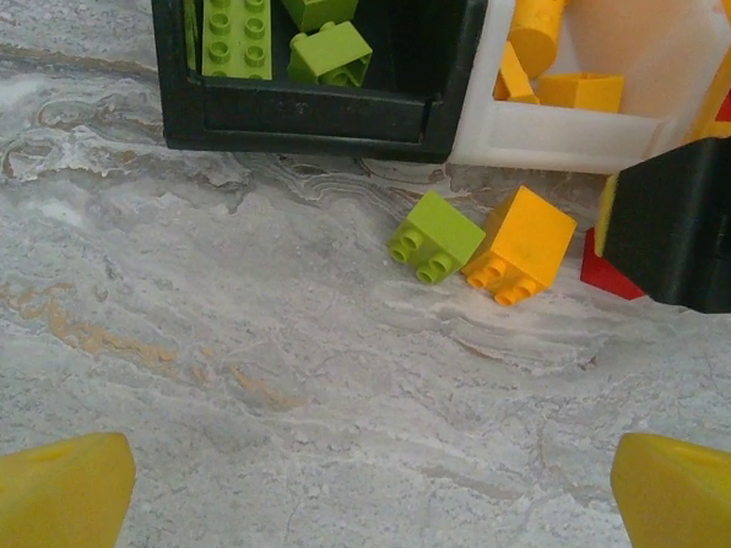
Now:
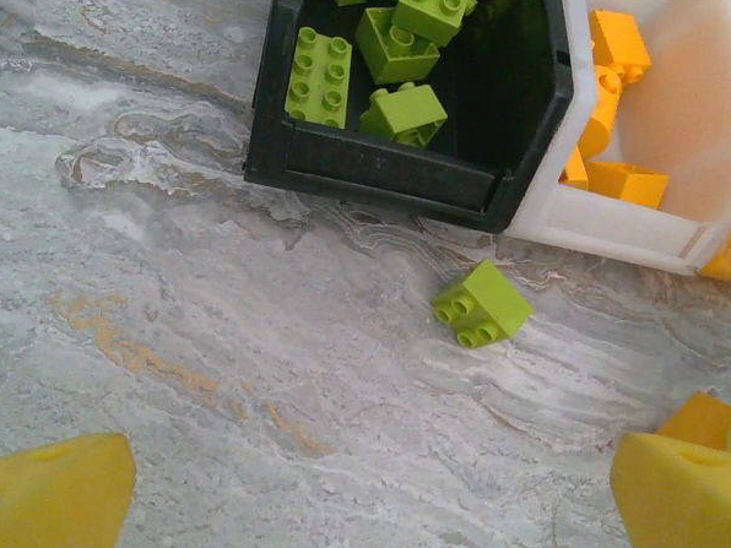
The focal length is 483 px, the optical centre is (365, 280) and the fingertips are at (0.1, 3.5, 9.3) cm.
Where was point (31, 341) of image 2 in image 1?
out of view
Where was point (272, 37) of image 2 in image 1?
out of view
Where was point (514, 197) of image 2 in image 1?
[449, 122]
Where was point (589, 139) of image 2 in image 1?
[534, 52]
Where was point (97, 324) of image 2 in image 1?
[48, 311]
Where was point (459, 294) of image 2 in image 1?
[406, 230]
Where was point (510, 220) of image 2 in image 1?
[451, 146]
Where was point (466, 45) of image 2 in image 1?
out of view
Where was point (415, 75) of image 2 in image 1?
[338, 16]
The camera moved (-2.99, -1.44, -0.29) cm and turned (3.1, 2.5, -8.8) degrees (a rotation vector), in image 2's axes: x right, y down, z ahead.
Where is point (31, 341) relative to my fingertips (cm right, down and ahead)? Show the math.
Match in image 1: out of view, so can't triangulate
Estimated depth ≈ 17.3 cm
Right of the camera = (x - centre x) × depth / focal length = (31 - 365) × 17.3 / 483 = -12.0 cm
Down from the camera = (y - centre y) × depth / focal length = (341 - 280) × 17.3 / 483 = 2.2 cm
Offset = (right, down, depth) - fingertips = (-12.0, 2.2, 17.3) - (0.1, 3.5, 9.3) = (-12.1, -1.3, 8.0) cm
Would closing now pinch that exact spot? no
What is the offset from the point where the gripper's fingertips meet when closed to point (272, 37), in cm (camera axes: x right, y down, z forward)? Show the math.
Match in image 1: out of view, so can't triangulate
Estimated depth ≈ 16.3 cm
Right of the camera = (x - centre x) × depth / focal length = (272 - 365) × 16.3 / 483 = -3.1 cm
Down from the camera = (y - centre y) × depth / focal length = (37 - 280) × 16.3 / 483 = -8.2 cm
Offset = (right, down, depth) - fingertips = (-3.1, -8.2, 16.3) - (0.1, 3.5, 9.3) = (-3.2, -11.7, 7.0) cm
Would closing now pinch that exact spot? no
